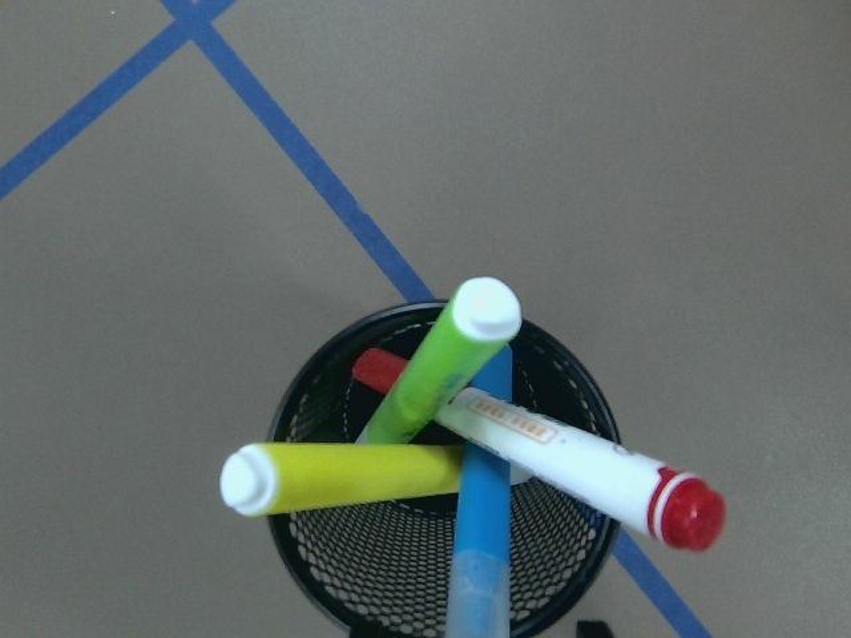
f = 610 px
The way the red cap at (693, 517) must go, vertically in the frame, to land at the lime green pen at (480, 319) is up.
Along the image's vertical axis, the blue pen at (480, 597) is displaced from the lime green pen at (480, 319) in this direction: down.
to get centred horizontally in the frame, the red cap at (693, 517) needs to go left.
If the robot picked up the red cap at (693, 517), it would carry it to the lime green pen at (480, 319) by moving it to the left in the frame.
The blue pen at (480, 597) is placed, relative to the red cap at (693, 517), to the left in this shot.
